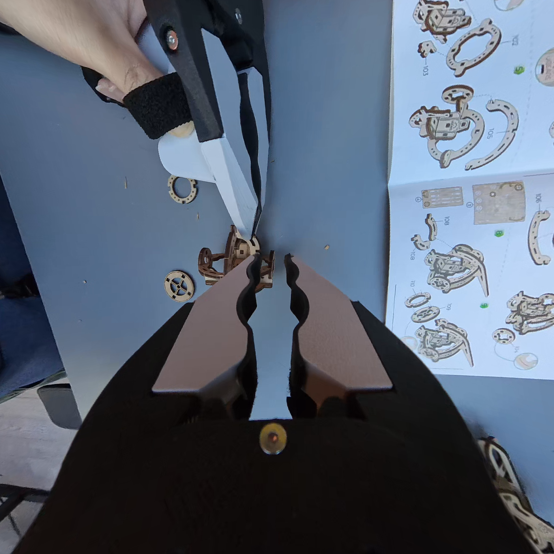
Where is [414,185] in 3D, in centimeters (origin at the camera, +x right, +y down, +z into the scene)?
(9.5, -6.3, 16.0)

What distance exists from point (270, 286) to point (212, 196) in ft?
0.296

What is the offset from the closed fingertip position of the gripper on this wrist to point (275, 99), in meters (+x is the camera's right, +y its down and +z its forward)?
(0.000, -0.114, 0.013)

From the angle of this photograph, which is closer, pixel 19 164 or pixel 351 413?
pixel 351 413

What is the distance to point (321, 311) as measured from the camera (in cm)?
9.0

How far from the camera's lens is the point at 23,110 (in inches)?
8.06

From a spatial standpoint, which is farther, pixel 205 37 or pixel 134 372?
pixel 205 37

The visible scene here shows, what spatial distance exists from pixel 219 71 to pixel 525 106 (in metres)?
0.173

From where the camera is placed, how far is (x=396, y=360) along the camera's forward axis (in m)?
0.071

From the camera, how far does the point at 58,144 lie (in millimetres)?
206

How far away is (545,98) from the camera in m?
0.132

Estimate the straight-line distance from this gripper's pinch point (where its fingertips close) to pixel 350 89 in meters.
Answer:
0.124

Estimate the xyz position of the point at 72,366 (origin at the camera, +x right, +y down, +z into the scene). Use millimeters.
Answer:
(-239, 105, 272)

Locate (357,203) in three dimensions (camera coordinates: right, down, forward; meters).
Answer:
(0.059, -0.055, 0.173)

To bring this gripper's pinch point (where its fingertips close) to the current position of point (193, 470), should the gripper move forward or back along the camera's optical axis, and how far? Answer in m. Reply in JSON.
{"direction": "back", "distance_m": 0.108}

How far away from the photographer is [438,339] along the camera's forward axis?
0.597ft

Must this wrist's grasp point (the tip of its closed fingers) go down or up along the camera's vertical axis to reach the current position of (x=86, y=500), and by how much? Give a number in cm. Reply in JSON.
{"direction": "down", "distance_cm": 5.5}

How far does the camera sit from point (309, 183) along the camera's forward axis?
0.576 ft

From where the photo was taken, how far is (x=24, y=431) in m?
1.561

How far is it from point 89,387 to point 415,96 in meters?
0.414

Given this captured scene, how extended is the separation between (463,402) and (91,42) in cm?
33.4

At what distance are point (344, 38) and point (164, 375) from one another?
8.45 inches

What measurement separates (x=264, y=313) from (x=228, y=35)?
18.3 centimetres

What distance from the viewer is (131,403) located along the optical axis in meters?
0.061

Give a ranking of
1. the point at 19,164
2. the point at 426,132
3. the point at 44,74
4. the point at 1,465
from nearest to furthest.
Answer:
1. the point at 426,132
2. the point at 44,74
3. the point at 19,164
4. the point at 1,465

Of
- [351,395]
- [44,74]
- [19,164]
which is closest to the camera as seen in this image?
[351,395]

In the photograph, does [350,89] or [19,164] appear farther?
[19,164]
